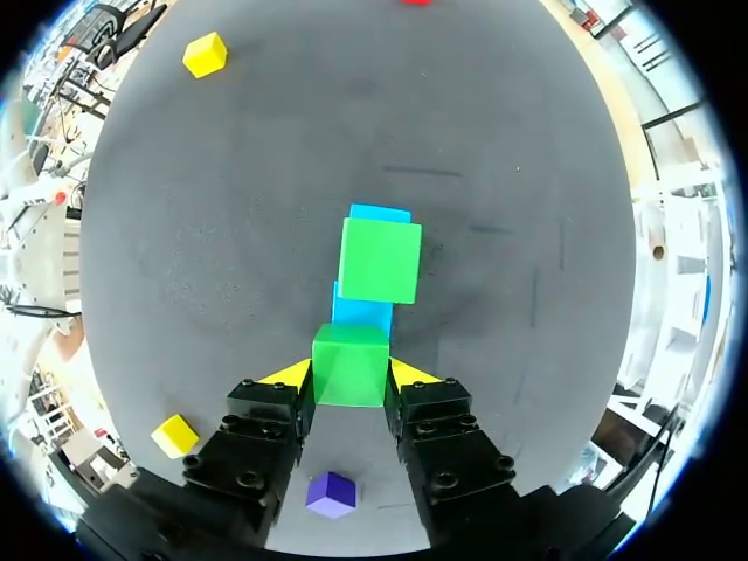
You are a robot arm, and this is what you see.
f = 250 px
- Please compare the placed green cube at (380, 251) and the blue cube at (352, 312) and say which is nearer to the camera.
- The placed green cube
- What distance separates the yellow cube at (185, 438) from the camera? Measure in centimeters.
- Approximately 13.9 centimeters
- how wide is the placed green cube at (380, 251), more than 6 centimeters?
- No
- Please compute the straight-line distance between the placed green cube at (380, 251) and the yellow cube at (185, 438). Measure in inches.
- Approximately 9.0 inches
